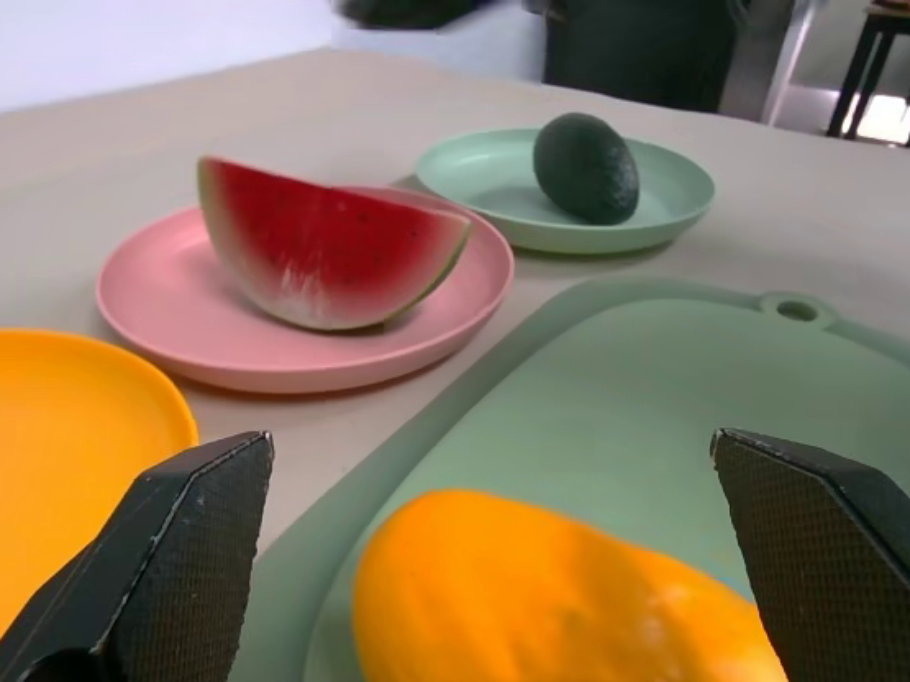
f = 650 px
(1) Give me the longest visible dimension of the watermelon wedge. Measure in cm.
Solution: 10.6 cm
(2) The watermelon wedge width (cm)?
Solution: 6.2 cm
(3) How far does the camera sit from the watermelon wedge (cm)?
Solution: 28.3 cm
